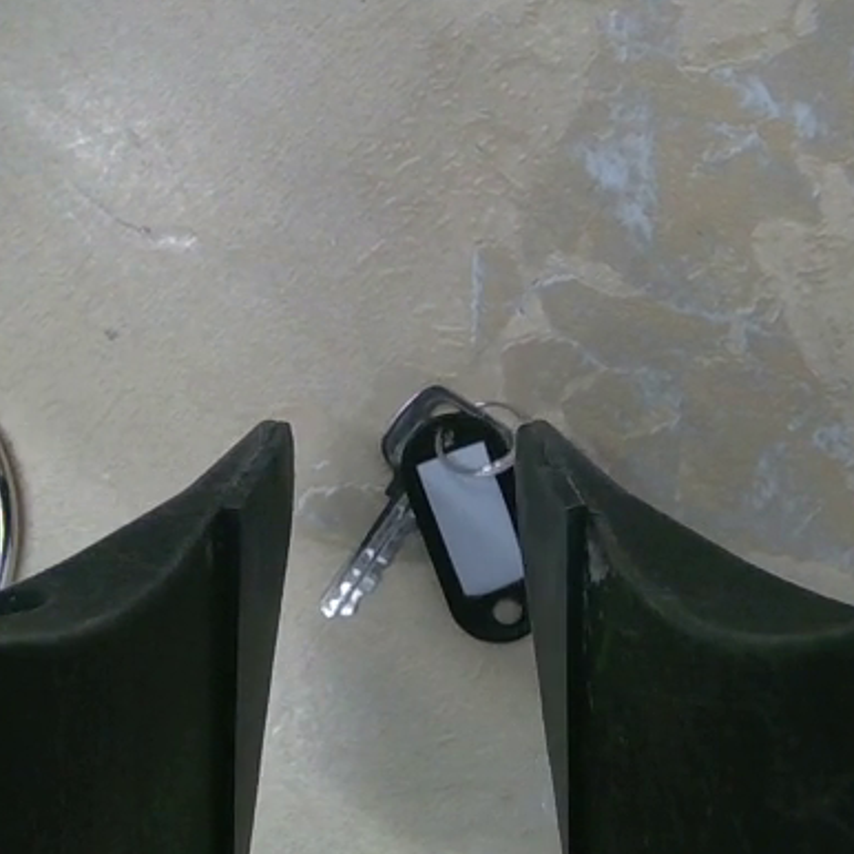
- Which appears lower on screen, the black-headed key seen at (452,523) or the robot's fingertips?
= the black-headed key seen at (452,523)
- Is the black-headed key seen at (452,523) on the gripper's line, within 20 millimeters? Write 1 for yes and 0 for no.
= 0
